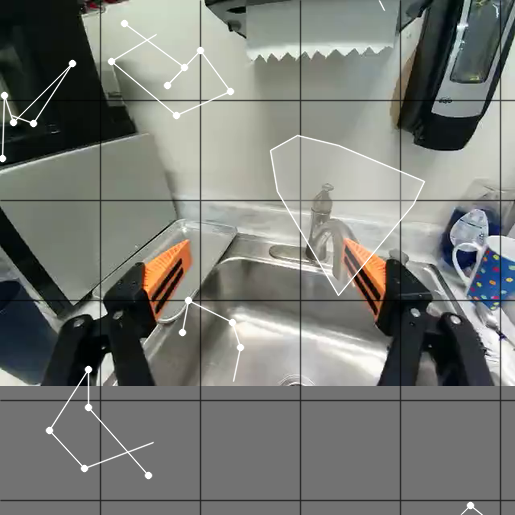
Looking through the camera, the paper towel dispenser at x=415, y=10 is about 24.9 cm away.
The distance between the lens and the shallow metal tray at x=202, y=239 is 61.6 cm.
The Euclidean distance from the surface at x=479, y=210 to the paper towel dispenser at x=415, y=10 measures 41.5 cm.
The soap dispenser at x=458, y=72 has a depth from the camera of 29.7 cm.
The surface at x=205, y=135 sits 57.2 cm from the camera.
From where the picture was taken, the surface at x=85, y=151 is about 38.8 cm away.
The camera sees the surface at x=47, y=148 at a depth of 34.8 cm.
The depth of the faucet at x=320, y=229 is 42.5 cm.
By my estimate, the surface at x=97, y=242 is 43.1 cm from the camera.
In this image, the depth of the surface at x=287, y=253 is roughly 54.9 cm.
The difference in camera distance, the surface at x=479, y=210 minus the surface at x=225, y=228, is -23.2 cm.
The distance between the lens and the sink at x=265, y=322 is 57.4 cm.
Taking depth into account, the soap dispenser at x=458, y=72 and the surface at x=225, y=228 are 63.4 cm apart.
